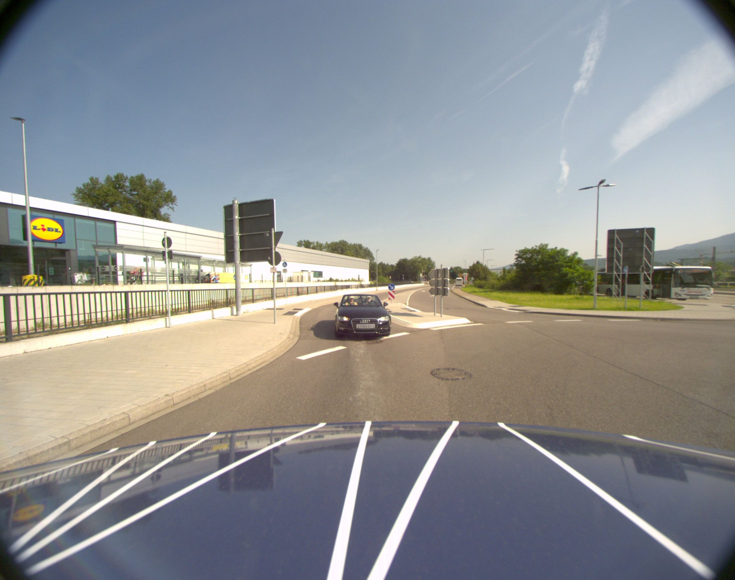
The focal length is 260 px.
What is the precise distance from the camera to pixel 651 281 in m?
20.0

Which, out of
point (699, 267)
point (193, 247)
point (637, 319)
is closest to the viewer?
point (637, 319)

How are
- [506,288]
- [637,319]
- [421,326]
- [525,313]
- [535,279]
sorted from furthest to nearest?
[506,288] → [535,279] → [525,313] → [637,319] → [421,326]

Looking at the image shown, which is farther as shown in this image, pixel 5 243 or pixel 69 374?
pixel 5 243

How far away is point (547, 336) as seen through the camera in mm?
9016

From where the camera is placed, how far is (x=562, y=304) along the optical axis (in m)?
20.3

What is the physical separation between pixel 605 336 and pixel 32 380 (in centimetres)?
1486

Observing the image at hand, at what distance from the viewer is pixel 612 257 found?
69.5ft

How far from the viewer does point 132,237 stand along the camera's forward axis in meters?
25.6

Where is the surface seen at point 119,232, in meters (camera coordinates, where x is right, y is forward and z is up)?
(-23.84, 24.69, 5.77)

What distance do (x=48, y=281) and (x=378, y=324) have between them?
17.3 metres

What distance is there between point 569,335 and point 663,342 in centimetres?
234

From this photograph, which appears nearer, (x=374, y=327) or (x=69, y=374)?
(x=69, y=374)

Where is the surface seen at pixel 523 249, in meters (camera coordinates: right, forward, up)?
(22.75, 38.05, 6.38)

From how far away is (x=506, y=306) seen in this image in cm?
2139

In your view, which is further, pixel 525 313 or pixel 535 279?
pixel 535 279

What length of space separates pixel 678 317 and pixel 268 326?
20.5 meters

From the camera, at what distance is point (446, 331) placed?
10.3m

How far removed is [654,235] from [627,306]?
7.69 meters

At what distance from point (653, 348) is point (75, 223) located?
121ft

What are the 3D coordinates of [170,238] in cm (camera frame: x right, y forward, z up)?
(-2213, 2883, 609)

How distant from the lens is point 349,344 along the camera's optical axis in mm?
7682

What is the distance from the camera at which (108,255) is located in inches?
666
